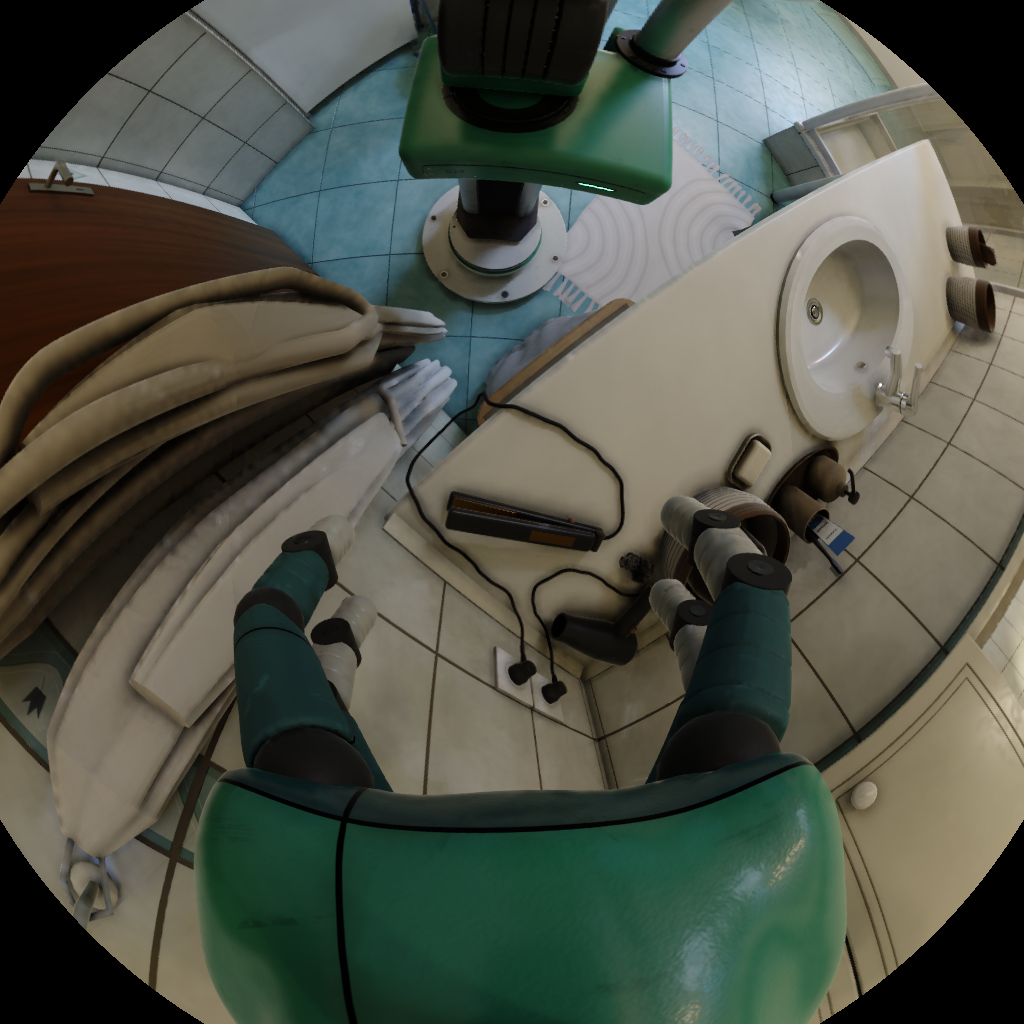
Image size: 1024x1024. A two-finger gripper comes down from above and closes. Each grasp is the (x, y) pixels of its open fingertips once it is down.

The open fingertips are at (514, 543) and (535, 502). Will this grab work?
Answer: Yes

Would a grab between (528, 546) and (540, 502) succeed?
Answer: Yes

